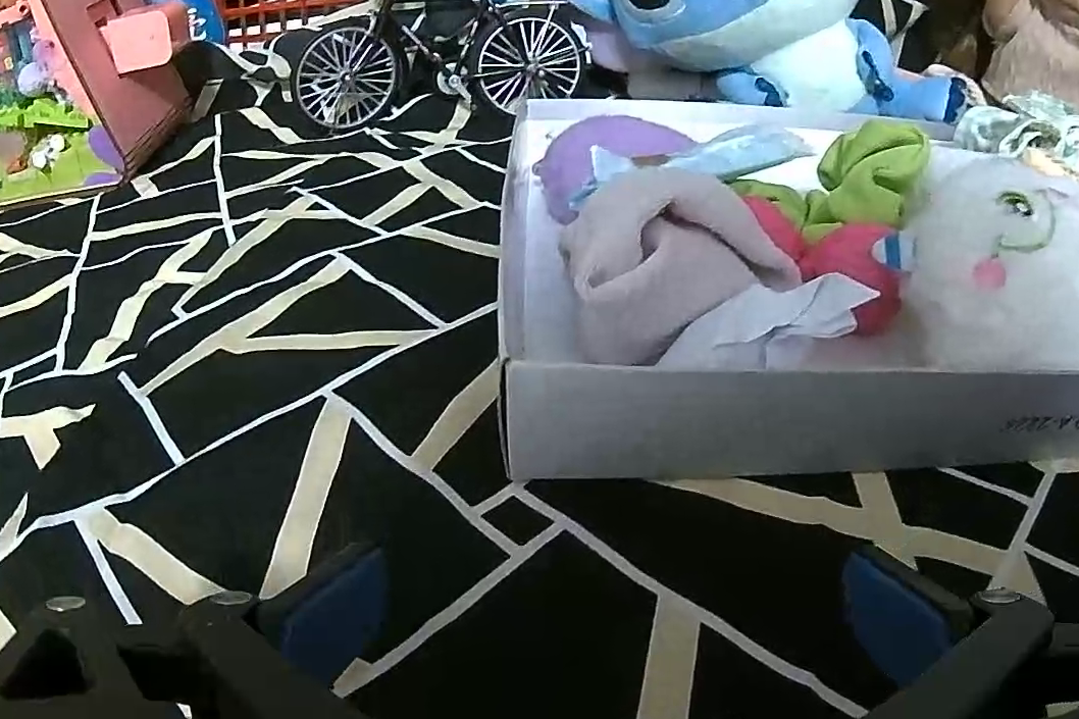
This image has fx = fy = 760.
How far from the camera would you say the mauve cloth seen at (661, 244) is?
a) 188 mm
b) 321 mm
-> a)
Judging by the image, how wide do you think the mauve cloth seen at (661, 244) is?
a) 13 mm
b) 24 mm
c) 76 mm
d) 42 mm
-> d)
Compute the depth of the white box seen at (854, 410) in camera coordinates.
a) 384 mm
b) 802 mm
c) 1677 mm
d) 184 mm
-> d)
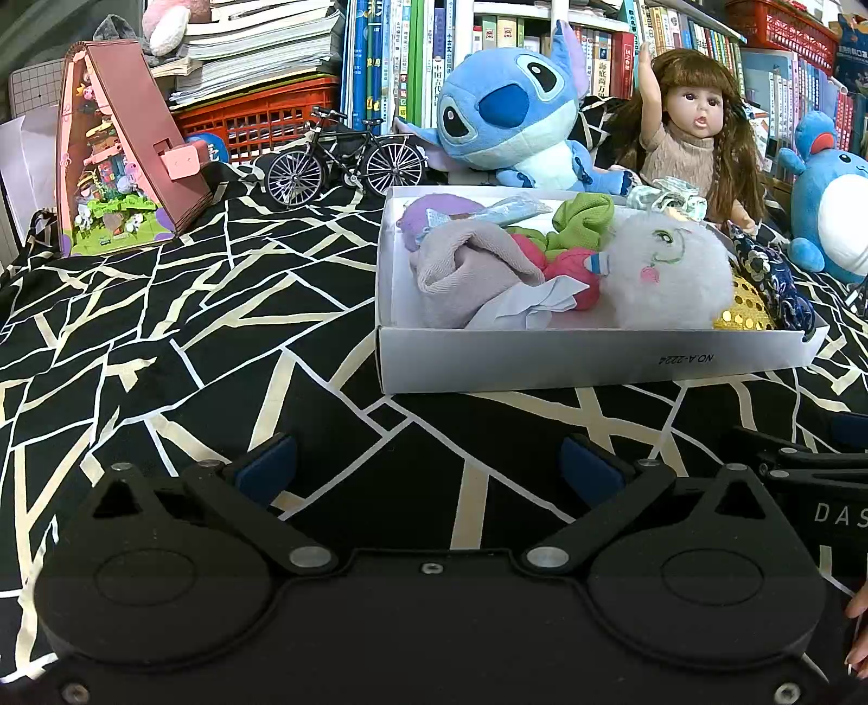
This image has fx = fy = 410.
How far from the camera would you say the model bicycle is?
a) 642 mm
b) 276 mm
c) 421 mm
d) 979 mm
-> c)
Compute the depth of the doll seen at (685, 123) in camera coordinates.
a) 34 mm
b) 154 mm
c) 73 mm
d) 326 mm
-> d)
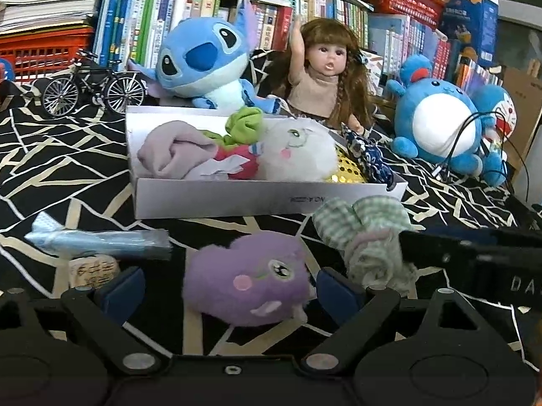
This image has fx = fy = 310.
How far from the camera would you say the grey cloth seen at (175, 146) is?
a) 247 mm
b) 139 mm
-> a)
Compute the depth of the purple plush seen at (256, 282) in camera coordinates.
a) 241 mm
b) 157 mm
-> b)
